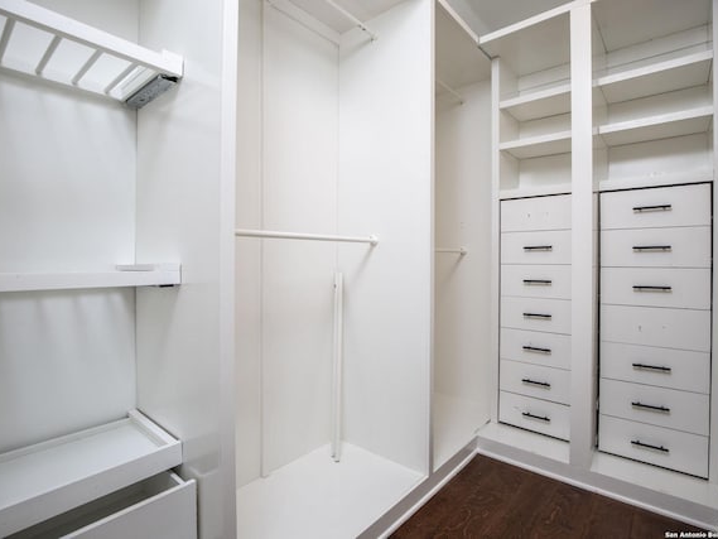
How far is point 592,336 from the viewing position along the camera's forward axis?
1727mm

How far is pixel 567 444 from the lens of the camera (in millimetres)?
1914

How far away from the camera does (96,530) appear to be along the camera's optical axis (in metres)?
0.87

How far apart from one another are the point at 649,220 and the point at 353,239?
1405 mm

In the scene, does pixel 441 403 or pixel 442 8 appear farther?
pixel 441 403

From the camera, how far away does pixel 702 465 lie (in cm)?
160

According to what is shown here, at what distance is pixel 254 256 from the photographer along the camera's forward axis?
5.28 feet

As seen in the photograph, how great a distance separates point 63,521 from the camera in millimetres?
1138

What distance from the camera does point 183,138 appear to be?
1.10m

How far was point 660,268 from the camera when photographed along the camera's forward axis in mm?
1693

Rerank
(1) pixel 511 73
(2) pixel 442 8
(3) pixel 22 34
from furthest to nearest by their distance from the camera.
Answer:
1. (1) pixel 511 73
2. (2) pixel 442 8
3. (3) pixel 22 34

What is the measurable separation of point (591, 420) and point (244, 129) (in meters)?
2.06

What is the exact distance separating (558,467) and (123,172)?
2.24 metres

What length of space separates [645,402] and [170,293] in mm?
2105

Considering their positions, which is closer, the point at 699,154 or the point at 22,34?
the point at 22,34

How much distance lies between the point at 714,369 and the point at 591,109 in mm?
1283

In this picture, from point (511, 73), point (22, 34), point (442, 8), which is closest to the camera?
point (22, 34)

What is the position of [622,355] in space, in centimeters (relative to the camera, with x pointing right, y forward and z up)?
(130, 179, -42)

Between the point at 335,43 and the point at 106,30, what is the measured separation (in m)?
1.05

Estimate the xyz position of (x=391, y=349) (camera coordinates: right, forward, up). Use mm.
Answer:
(157, 1746, -374)

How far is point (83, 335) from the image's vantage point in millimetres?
1213

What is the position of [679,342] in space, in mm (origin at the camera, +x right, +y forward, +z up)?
(1463, 1650, -333)

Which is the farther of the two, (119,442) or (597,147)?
(597,147)
